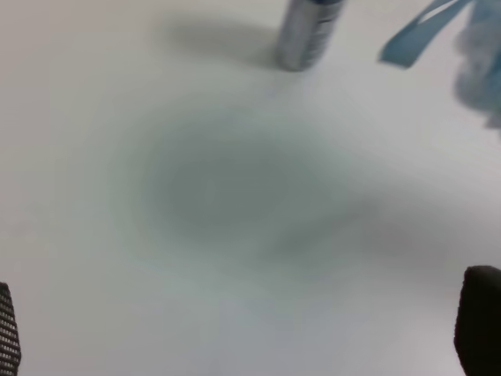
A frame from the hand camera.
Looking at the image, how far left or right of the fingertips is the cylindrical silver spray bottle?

right: 80 millimeters

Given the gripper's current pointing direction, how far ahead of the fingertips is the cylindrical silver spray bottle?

414 millimeters

